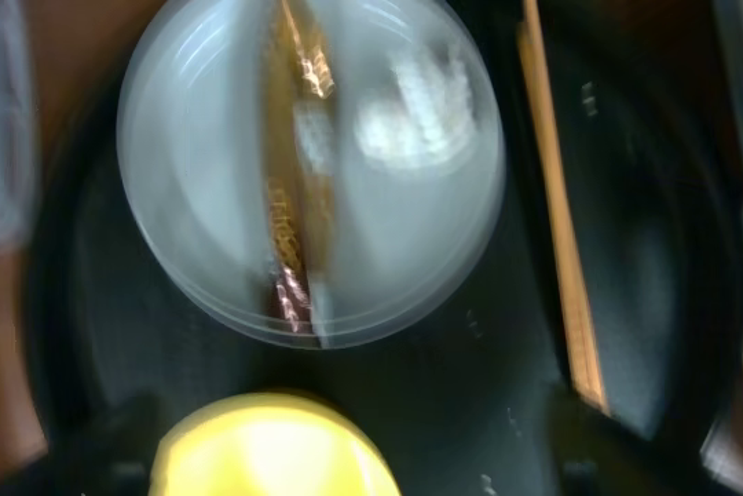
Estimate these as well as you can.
To tow the chopstick seen at (586, 378) toward the nearer side edge of the picture, do you pull it right? yes
Is the chopstick seen at (586, 378) neither left of the centre nor in the exact middle of the photo? yes
